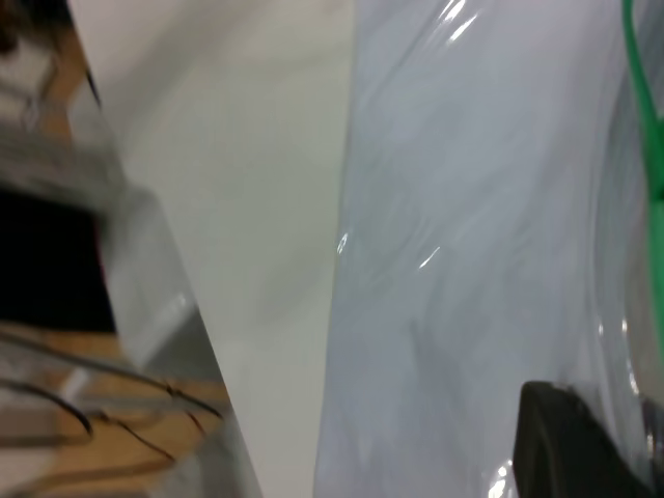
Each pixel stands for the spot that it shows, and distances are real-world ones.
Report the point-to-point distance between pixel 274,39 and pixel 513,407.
281 millimetres
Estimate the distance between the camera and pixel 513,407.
176 millimetres
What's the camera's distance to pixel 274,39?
382 millimetres
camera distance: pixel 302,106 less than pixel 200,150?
yes
